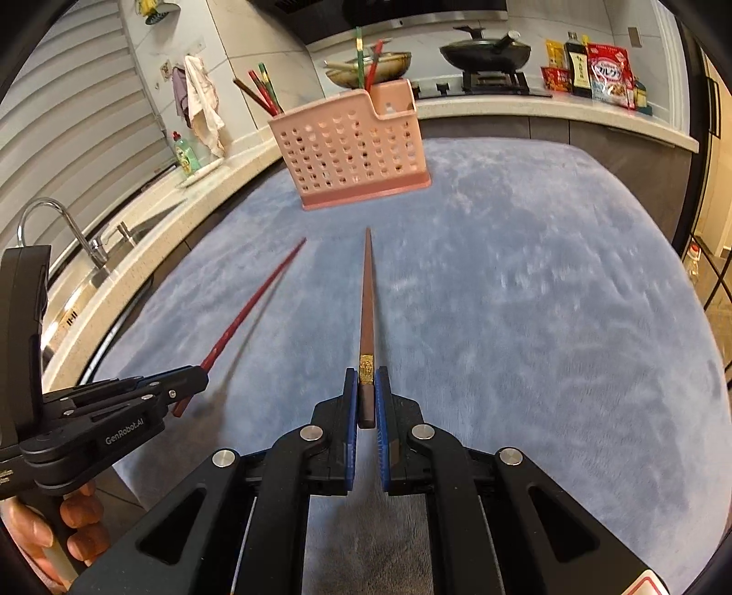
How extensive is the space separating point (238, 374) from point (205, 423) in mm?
51

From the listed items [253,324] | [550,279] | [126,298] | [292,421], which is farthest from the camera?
[126,298]

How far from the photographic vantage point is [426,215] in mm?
298

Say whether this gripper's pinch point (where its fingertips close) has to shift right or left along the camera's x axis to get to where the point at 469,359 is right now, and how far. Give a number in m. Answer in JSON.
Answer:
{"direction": "right", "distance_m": 0.064}

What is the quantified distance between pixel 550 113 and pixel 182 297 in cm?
88.3

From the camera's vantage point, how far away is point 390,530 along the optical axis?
113 millimetres

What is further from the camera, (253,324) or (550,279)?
(253,324)

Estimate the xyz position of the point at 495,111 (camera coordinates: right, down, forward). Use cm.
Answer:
(32.8, -50.3, 54.4)

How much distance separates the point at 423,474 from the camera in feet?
0.215

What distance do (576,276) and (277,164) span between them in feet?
2.487

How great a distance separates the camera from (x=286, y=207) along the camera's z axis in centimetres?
42.1

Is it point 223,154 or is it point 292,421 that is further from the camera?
point 223,154

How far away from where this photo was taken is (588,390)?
0.129 meters

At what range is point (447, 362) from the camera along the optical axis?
0.175m

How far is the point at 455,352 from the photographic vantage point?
17.8 centimetres

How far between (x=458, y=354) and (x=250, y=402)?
15.2 cm

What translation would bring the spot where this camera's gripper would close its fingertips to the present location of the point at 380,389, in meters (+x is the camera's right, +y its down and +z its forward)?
(0.004, -0.006, -0.025)

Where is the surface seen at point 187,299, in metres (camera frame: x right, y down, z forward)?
(-0.235, -0.011, 0.317)

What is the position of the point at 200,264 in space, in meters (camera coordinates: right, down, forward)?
(-0.255, -0.065, 0.373)

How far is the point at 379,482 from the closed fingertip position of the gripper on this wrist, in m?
0.060

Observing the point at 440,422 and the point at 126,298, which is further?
the point at 126,298

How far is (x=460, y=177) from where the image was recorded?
34.7 centimetres

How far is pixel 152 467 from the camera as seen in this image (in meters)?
0.161

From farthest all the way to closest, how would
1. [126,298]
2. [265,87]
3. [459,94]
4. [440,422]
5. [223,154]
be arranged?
[223,154] > [459,94] > [126,298] > [265,87] > [440,422]

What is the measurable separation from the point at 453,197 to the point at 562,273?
17.0 cm

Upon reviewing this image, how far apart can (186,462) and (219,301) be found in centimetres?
18.1

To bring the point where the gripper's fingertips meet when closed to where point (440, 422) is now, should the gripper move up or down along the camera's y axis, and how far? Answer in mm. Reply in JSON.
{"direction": "down", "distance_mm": 29}
